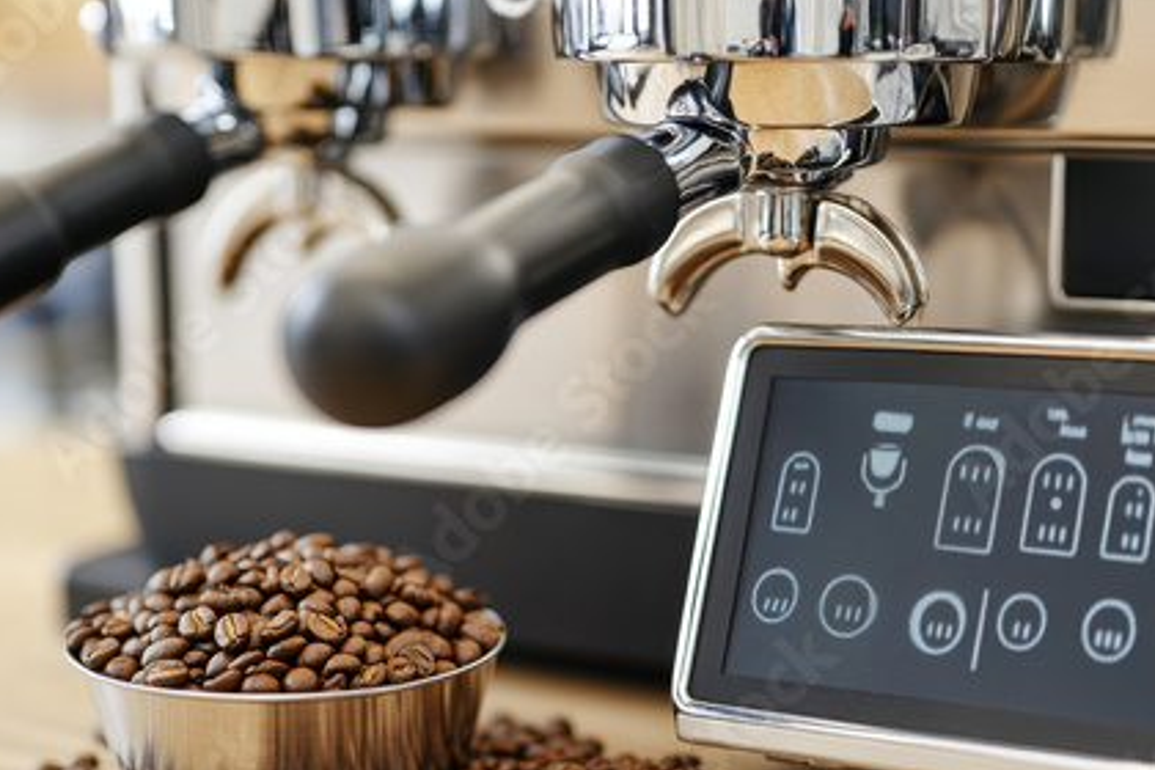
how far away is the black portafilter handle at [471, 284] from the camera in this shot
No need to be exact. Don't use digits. six hundred three millimetres
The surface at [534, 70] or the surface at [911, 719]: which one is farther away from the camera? the surface at [534, 70]
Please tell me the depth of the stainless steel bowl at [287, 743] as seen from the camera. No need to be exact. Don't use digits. seven hundred twelve millimetres
